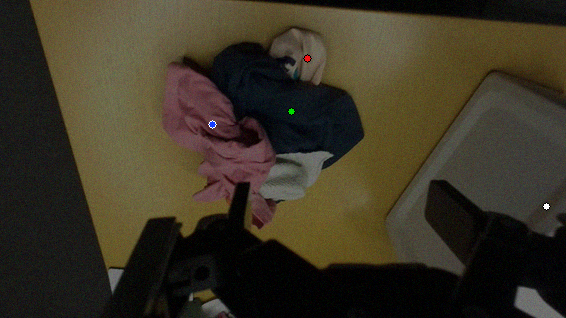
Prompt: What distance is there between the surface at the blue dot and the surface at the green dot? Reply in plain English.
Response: Straight line: 0.12 m.

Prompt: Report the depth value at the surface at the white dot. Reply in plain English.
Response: Estimated at 0.38 m.

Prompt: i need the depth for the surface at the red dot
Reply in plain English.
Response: That's 0.51 m.

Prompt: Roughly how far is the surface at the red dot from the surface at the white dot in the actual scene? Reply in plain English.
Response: My estimate is 0.37 m.

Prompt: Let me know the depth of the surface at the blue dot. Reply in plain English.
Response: About 0.48 m from the camera.

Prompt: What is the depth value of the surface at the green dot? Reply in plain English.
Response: The camera is 0.50 m from the surface at the green dot.

